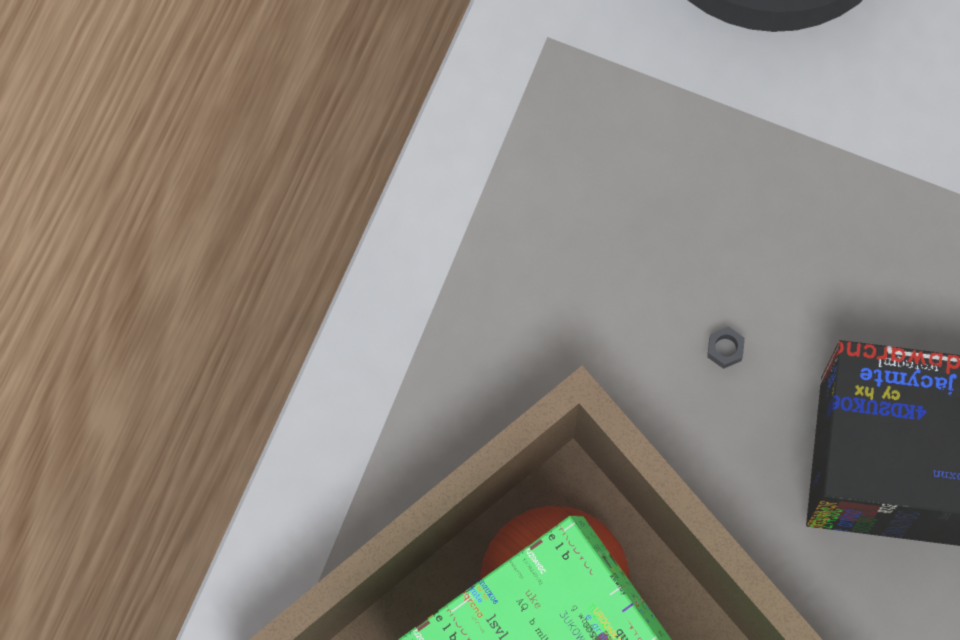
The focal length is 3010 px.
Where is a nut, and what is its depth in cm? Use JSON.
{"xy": [729, 336], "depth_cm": 140.2}
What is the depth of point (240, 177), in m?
2.219
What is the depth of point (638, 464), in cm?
131.5
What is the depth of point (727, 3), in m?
1.420
